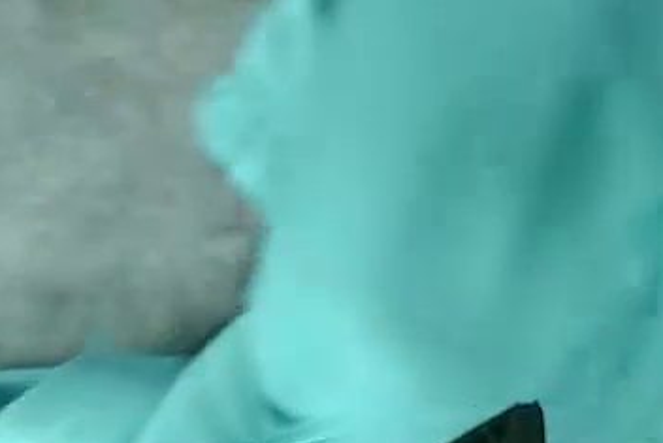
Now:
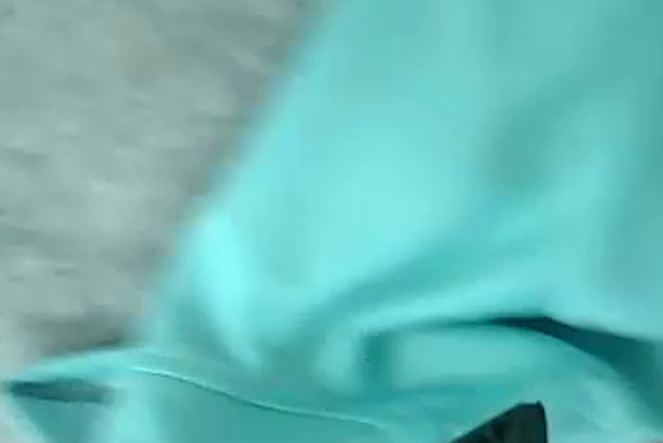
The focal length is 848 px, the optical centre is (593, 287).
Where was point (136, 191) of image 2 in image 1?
[33, 231]
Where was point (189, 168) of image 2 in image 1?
[76, 209]
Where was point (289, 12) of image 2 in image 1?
[156, 67]
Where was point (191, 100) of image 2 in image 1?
[78, 149]
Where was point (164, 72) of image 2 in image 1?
[57, 125]
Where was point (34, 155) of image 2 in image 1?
out of view
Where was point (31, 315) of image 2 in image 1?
out of view
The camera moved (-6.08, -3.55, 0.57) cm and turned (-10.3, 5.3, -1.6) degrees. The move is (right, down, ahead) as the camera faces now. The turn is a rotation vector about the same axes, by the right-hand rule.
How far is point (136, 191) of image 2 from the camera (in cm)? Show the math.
Same point in image 1: (33, 231)
Lens distortion: small
Without the rotation = (33, 231) rotated by (10.3, -5.3, 1.6) degrees = (-104, 46)
Disparity in x = -104 - 136 = -240 px
Pixels from centre = -104 - 593 = -697 px
Depth = (focal length * move right - pixels from centre * move ahead) / disparity = (848 * (-6.08) - (-697) * 0.57) / (-240) = (-5155.84 - (-397.29)) / (-240) = -4758.55 / (-240) = 19.8 cm
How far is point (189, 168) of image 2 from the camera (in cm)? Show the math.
Same point in image 1: (76, 209)
Lens distortion: small
Without the rotation = (76, 209) rotated by (10.3, -5.3, 1.6) degrees = (-56, 23)
Disparity in x = -56 - 189 = -245 px
Pixels from centre = -56 - 593 = -649 px
Depth = (focal length * move right - pixels from centre * move ahead) / disparity = (848 * (-6.08) - (-649) * 0.57) / (-245) = (-5155.84 - (-369.93)) / (-245) = -4785.91 / (-245) = 19.5 cm
